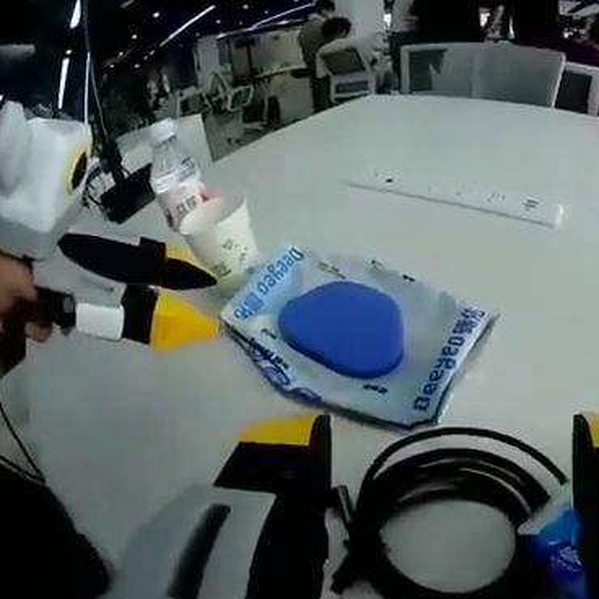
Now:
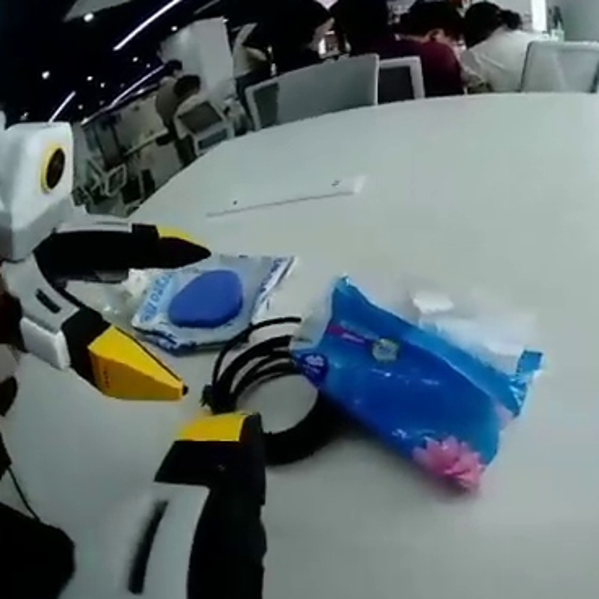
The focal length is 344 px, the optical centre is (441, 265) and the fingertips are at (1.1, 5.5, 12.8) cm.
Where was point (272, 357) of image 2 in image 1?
[450, 475]
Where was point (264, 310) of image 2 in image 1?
[453, 400]
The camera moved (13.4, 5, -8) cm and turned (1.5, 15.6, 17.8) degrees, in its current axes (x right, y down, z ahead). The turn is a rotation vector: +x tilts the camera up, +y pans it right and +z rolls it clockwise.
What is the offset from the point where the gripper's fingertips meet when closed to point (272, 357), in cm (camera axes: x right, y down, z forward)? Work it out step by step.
In image 1: (450, 475)
Lens distortion: too large to triangulate
Estimated depth ≈ 24.8 cm
Right of the camera ≈ -13.7 cm
Down from the camera ≈ 7.5 cm
Offset = (right, down, depth) - fingertips = (-13.7, 7.5, 24.8) - (1.1, 5.5, 12.8) = (-14.8, 2.0, 12.0) cm
Would the fingertips close on that exact spot? no
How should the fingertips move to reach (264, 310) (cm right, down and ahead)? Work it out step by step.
In image 1: (453, 400)
Lens distortion: too large to triangulate
Estimated depth ≈ 29.6 cm
Right of the camera ≈ -17.0 cm
Down from the camera ≈ 4.3 cm
Offset = (right, down, depth) - fingertips = (-17.0, 4.3, 29.6) - (1.1, 5.5, 12.8) = (-18.1, -1.2, 16.8) cm
Would the fingertips close on that exact spot? no
